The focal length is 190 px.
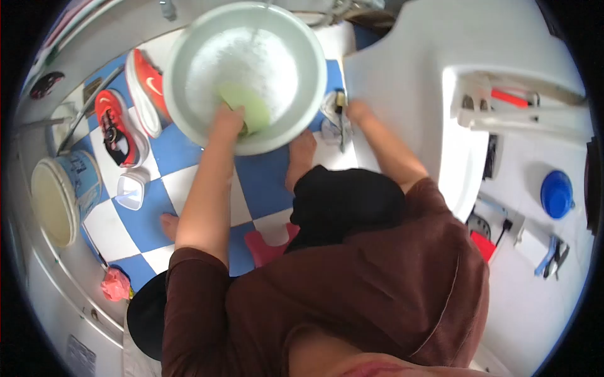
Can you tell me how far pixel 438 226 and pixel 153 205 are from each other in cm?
72.6

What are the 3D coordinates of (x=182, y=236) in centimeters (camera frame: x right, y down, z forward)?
(-19.2, 8.0, 25.8)

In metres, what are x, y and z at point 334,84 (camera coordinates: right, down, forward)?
(0.111, -0.355, 0.605)

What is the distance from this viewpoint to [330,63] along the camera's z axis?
0.566 m

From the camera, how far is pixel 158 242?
561mm

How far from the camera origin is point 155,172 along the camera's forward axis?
0.474 meters

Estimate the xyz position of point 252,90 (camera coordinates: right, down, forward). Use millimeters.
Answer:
(-139, -262, 474)

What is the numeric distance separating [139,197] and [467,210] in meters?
1.087

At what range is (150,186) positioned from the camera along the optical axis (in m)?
0.476

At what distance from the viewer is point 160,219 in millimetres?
531

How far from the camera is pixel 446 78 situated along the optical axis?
9.91 inches

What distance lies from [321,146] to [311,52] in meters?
0.320

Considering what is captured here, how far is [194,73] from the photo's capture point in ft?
1.257

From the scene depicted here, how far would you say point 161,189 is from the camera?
1.645 feet

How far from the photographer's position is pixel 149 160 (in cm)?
45.2
